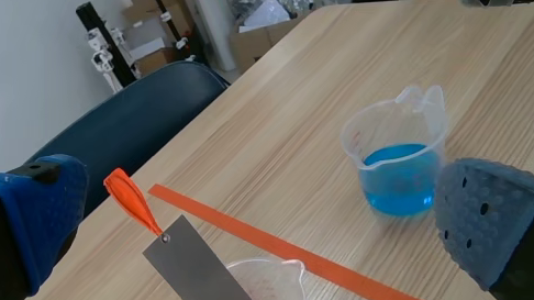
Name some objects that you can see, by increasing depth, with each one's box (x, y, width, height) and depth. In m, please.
- measuring cup with blue liquid: [341, 86, 107, 130], 0.455 m
- dark blue chair: [30, 62, 199, 154], 0.756 m
- cardboard box: [136, 47, 43, 29], 2.438 m
- cardboard box: [230, 14, 77, 60], 2.556 m

